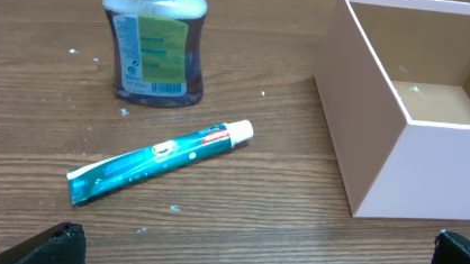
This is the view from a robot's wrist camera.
The teal toothpaste tube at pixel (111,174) sits 200 mm from the gripper's fingertips.
